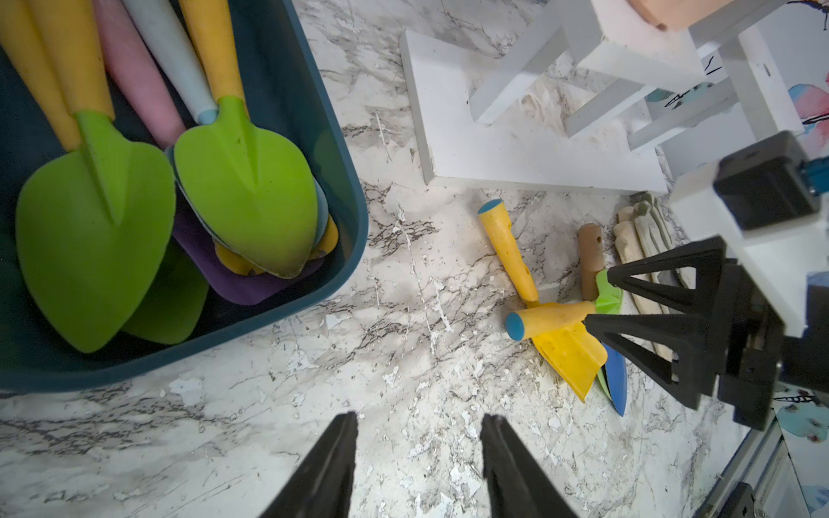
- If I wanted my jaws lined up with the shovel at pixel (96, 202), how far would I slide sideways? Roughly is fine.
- Just about 0.17 m left.
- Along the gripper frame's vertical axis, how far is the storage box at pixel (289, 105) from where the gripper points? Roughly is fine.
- 0.09 m up relative to the gripper axis.
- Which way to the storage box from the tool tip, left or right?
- Left, no doubt.
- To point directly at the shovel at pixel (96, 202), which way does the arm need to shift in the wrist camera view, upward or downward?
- Go up.
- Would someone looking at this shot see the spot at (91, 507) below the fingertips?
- Yes.
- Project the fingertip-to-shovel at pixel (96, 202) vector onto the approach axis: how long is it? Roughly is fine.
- 0.09 m in the pointing direction.
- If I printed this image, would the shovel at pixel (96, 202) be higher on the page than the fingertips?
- Yes.
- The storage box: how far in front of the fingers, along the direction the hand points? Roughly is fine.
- The storage box: 0.17 m.
